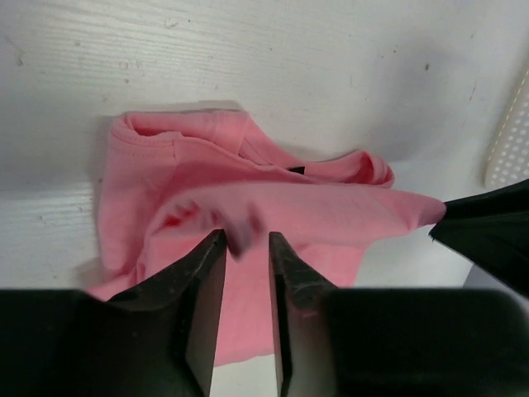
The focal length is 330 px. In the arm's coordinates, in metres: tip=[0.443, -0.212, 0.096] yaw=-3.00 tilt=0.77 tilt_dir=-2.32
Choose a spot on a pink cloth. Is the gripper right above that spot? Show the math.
Pink cloth: pixel (188, 175)
Where the gripper would land: (206, 209)
Gap right in the picture ≈ 0.001 m
Gap up in the picture ≈ 0.012 m
Picture right, in the arm's axes = (cos(yaw), sin(yaw)) = (cos(-3.00), sin(-3.00)) = (-0.990, -0.141)
Picture up, in the arm's axes = (-sin(yaw), cos(yaw)) = (0.141, -0.990)
Move = gap right × picture right + gap up × picture up = 0.001 × (-0.990, -0.141) + 0.012 × (0.141, -0.990) = (0.001, -0.012) m
Target = tip + move = (0.443, -0.212) + (0.001, -0.012) = (0.444, -0.224) m
Length of the move = √(0.001² + (-0.012)²) = 0.012 m
Lined up (within 0.02 m)? 0.012 < 0.02, so yes
